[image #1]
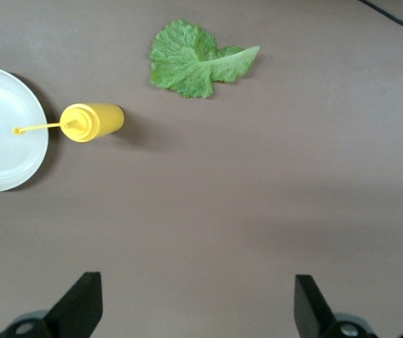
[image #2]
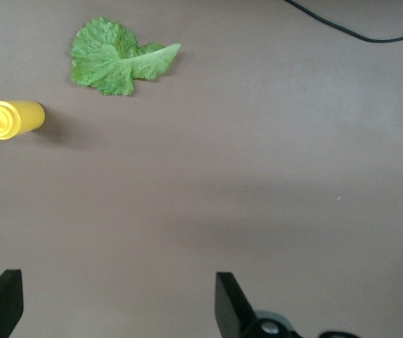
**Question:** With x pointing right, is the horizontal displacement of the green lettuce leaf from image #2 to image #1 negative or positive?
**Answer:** Positive

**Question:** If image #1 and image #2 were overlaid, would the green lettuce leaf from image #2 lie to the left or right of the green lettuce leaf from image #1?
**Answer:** Left

